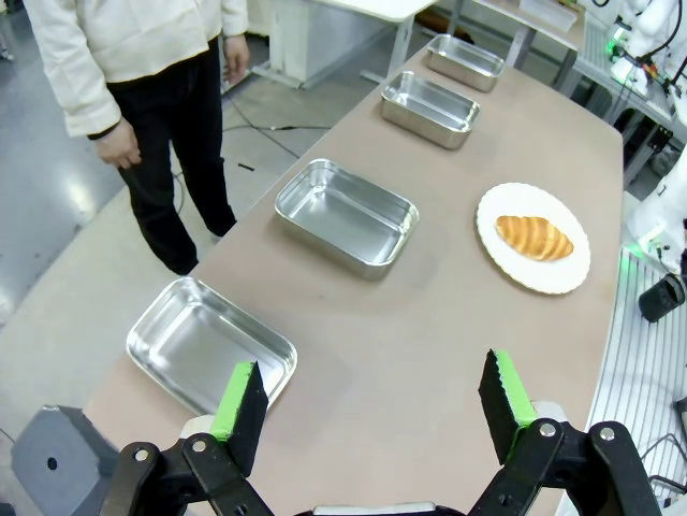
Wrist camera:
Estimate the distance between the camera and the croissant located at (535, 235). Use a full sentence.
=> From the lens, the croissant located at (535, 235) is about 57.0 centimeters away.
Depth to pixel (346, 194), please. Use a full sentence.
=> The distance between the lens and pixel (346, 194) is 59.7 centimeters.
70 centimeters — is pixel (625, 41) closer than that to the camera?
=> no
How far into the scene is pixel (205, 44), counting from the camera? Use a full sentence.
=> The distance from the camera to pixel (205, 44) is 71.9 centimeters.
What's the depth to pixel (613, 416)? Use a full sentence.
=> Pixel (613, 416) has a depth from the camera of 61.0 centimeters.
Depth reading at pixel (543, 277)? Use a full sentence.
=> Relative to the camera, pixel (543, 277) sits at a depth of 56.2 centimeters.
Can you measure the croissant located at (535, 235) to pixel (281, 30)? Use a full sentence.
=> A straight line from the croissant located at (535, 235) to pixel (281, 30) would be 198.3 centimeters long.
